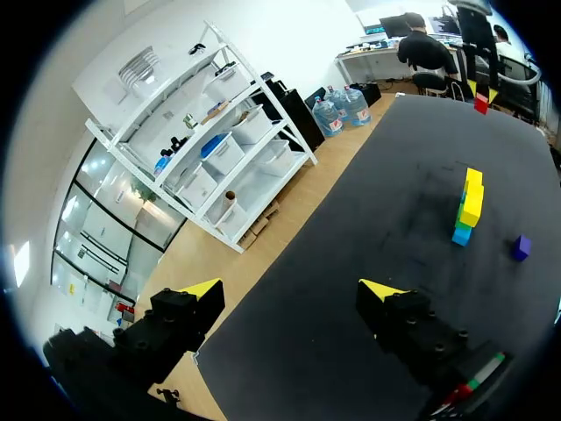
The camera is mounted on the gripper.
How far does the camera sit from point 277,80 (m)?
1.65 m
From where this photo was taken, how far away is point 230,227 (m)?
1.47 m
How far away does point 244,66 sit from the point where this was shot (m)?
1.03 m
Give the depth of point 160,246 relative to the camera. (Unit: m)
2.54 m
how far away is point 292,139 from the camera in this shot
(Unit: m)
1.64 m
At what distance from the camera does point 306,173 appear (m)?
1.75 m
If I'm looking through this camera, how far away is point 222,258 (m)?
1.68 m
